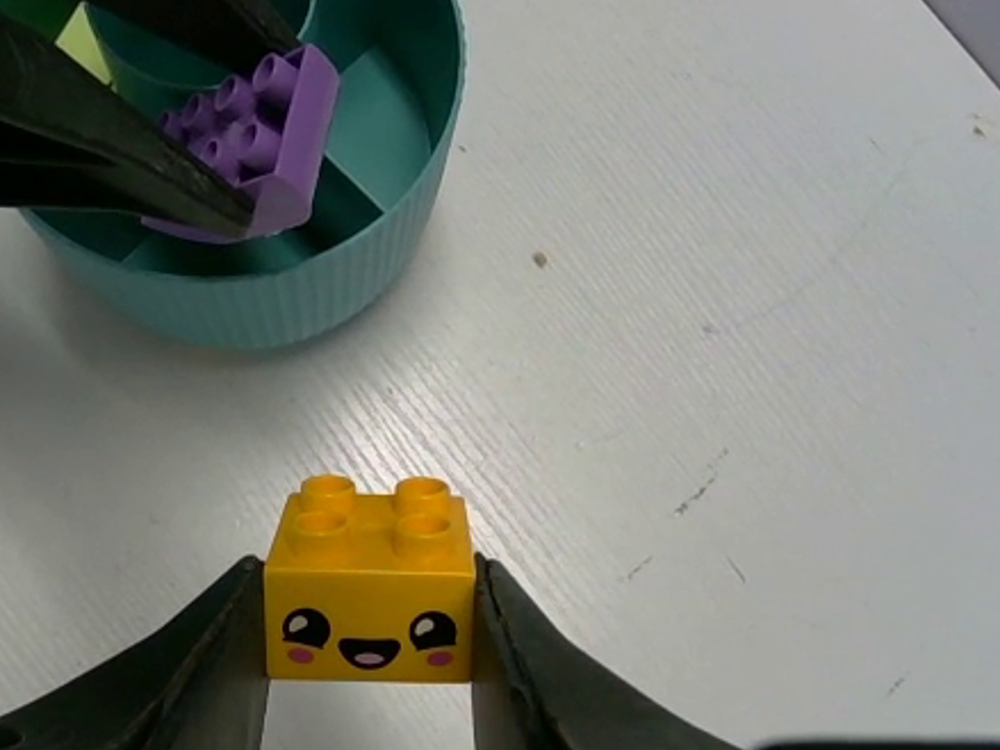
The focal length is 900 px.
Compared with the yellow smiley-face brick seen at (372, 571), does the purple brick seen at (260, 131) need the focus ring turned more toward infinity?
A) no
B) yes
B

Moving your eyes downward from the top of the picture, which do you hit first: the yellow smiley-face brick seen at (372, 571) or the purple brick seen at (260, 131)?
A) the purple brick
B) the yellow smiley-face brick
A

